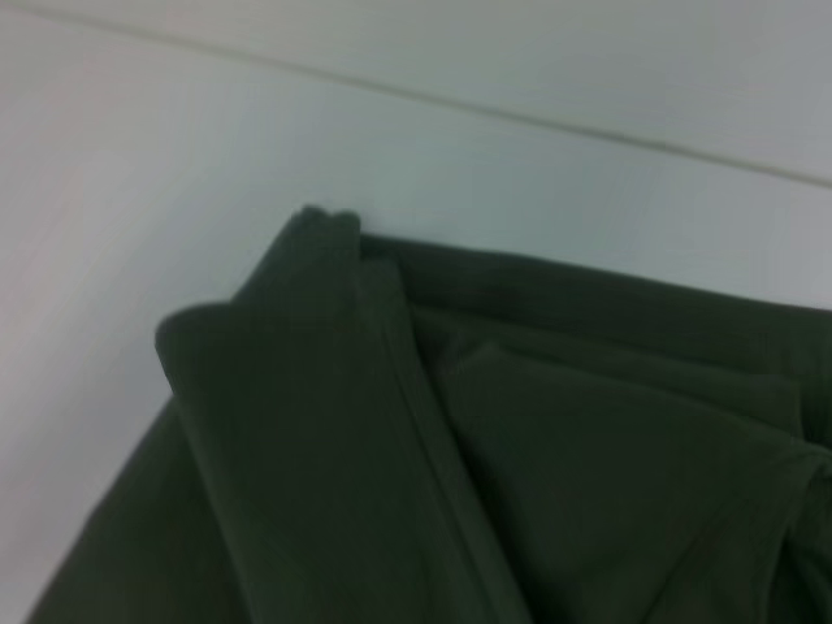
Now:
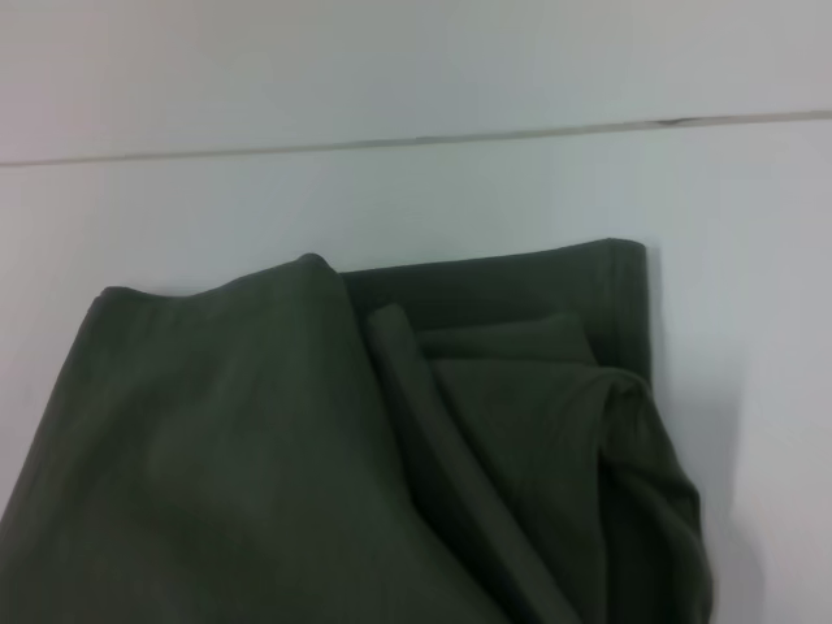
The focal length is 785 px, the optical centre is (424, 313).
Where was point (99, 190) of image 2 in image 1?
[324, 103]
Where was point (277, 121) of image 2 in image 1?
[516, 84]
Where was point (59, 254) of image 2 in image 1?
[273, 154]
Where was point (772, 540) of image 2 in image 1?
out of view
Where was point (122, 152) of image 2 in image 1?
[355, 71]
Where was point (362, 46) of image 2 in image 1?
[623, 29]
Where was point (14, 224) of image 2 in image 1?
[237, 111]
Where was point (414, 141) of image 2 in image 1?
[654, 145]
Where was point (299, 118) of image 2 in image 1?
[539, 87]
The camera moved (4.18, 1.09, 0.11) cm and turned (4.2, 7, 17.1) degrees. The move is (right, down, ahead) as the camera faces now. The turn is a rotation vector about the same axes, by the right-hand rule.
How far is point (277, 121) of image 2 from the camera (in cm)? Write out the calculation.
Same point in image 1: (516, 84)
Lens distortion: small
With the camera's turn undone = (516, 84) rotated by (-4.2, -7, -17.1) degrees = (359, 142)
Disparity in x = 359 - 277 = 82 px
Pixels from centre = 359 - 424 = -65 px
Depth = (focal length * move right - pixels from centre * move ahead) / disparity = (785 * 4.18 - (-65) * 0.11) / 82 = (3281.3 - (-7.15)) / 82 = 3288.45 / 82 = 40.1 cm
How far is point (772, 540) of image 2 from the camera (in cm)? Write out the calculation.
Same point in image 1: out of view, so can't triangulate
Depth ~ 23.4 cm
